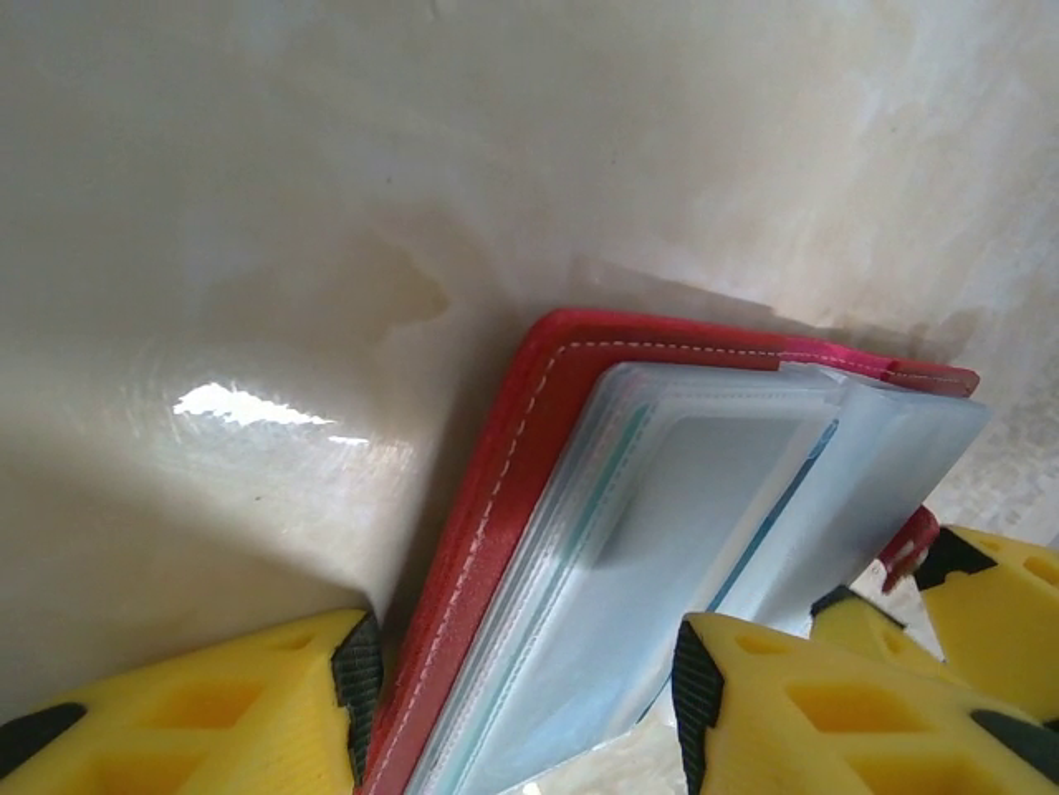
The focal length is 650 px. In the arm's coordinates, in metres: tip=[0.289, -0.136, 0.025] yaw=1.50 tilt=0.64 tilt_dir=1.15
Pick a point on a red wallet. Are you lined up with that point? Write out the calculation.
Red wallet: pixel (497, 497)
Where the gripper would land, going straight down: (520, 635)
Gap right in the image ~ -0.001 m
Gap up in the image ~ 0.026 m
Image right, in the arm's axes = (cos(yaw), sin(yaw)) = (cos(1.50), sin(1.50)) = (0.071, 0.997)
Image up, in the arm's axes = (-sin(yaw), cos(yaw)) = (-0.997, 0.071)
Move = gap right * image right + gap up * image up = -0.001 * (0.071, 0.997) + 0.026 * (-0.997, 0.071) = (-0.026, 0.001) m
New position = tip + move = (0.289, -0.136) + (-0.026, 0.001) = (0.263, -0.135) m
Length of the move = sqrt((-0.026)**2 + 0.001**2) = 0.026 m
Lined up (within 0.02 m)? 0.026 >= 0.02, so no
